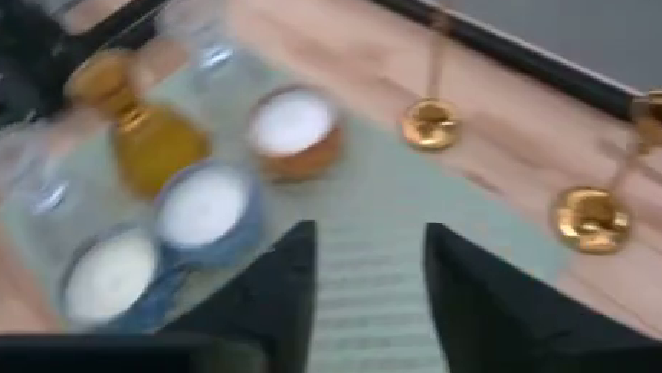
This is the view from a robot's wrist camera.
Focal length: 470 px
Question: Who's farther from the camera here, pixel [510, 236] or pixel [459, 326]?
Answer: Pixel [510, 236]

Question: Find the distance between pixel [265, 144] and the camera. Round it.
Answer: 0.29 metres

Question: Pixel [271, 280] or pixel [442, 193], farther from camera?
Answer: Pixel [442, 193]

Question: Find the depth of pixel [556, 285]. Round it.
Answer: 0.40 metres

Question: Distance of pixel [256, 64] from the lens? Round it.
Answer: 0.34 metres

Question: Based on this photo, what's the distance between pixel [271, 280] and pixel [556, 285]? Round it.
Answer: 0.39 metres

